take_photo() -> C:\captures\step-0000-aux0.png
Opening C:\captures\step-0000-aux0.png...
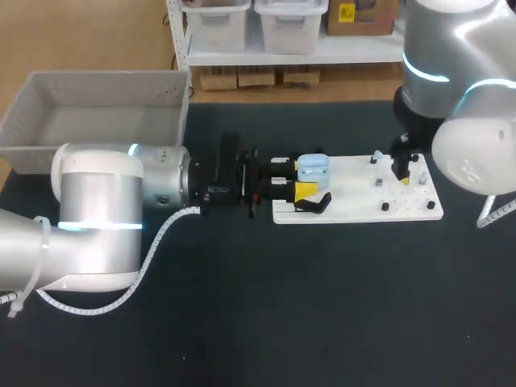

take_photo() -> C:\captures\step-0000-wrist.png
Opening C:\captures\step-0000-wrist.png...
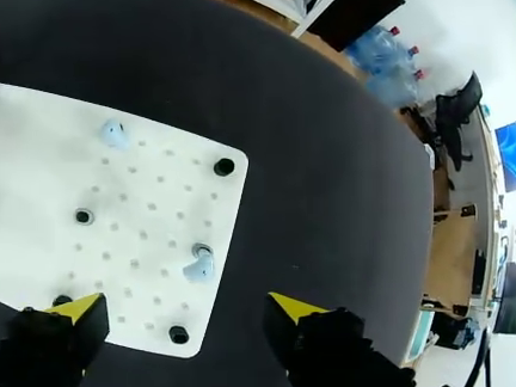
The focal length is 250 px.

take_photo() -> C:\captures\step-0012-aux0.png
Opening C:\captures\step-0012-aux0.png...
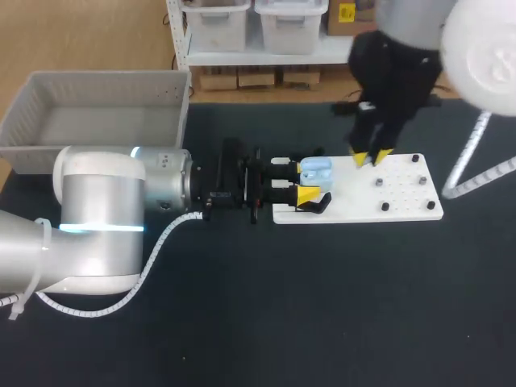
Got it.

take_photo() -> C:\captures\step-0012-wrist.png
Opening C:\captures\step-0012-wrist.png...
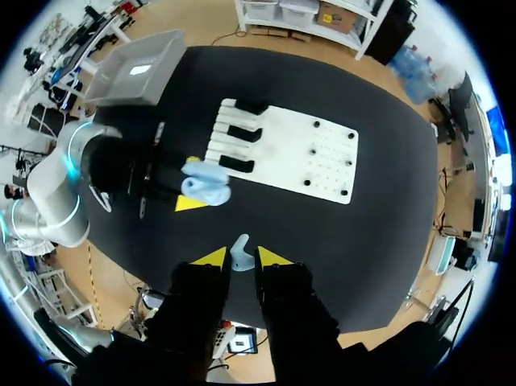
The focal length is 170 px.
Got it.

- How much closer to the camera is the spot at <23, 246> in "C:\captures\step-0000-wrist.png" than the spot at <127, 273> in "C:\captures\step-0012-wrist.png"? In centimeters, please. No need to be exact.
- 103 cm
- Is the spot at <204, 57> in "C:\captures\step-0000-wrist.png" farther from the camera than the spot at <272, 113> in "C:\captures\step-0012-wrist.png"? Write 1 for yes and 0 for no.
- 0
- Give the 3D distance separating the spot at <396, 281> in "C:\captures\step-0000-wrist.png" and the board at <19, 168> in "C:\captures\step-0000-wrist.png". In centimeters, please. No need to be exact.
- 41 cm
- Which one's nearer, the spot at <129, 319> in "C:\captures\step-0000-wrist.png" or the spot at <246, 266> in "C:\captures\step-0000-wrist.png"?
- the spot at <129, 319> in "C:\captures\step-0000-wrist.png"
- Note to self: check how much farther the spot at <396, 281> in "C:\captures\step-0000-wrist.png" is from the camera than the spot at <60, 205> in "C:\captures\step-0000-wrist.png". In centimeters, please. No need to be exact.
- 16 cm
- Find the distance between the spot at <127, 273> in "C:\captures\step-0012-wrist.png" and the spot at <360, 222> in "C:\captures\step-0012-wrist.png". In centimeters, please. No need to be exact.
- 175 cm
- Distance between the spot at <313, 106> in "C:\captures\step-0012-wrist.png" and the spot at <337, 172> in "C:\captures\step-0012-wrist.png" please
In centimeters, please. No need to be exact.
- 15 cm
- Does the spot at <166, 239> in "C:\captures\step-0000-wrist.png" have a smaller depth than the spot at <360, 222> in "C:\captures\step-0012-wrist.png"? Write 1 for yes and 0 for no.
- 1
